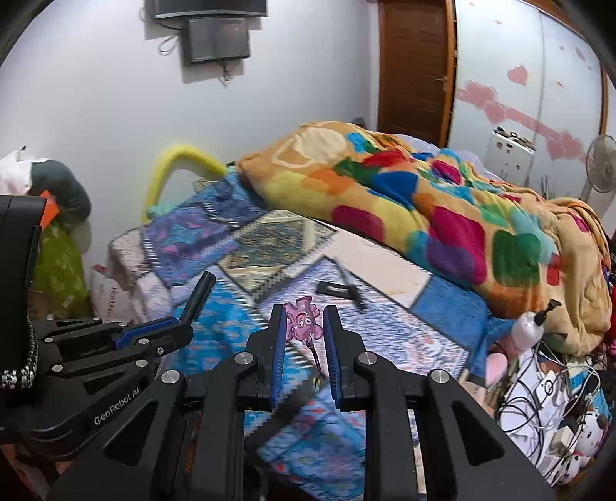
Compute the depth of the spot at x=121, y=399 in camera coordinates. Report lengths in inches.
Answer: It's about 2.6 in away.
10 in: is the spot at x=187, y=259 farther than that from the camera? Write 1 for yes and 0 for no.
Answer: 1
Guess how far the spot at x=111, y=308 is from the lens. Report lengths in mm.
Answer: Estimated at 797 mm.
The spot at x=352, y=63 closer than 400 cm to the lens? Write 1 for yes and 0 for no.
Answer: 1
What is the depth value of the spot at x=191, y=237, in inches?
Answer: Maybe 19.6 in.
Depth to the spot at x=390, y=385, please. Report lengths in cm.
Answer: I'd estimate 6.4 cm.
